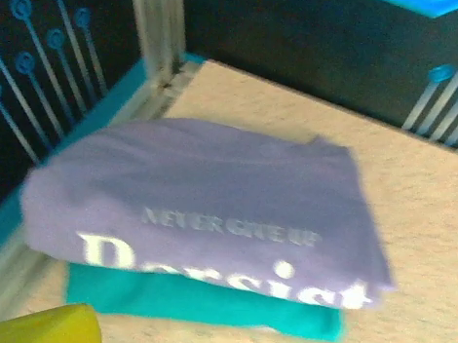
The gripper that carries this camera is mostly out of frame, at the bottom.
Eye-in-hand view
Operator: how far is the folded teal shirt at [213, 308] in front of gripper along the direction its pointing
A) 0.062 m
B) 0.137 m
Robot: B)
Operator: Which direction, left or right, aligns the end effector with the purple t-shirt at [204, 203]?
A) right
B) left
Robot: B)
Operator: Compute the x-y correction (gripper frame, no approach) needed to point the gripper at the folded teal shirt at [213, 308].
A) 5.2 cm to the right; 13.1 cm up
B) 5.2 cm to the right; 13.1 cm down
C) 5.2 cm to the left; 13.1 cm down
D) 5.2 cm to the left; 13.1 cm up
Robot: C)
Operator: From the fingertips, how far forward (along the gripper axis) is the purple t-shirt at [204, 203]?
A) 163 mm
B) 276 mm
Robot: A)
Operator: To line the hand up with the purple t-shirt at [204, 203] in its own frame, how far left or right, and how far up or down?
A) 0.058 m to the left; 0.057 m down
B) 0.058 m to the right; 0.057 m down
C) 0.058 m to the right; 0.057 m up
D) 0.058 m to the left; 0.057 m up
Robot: A)
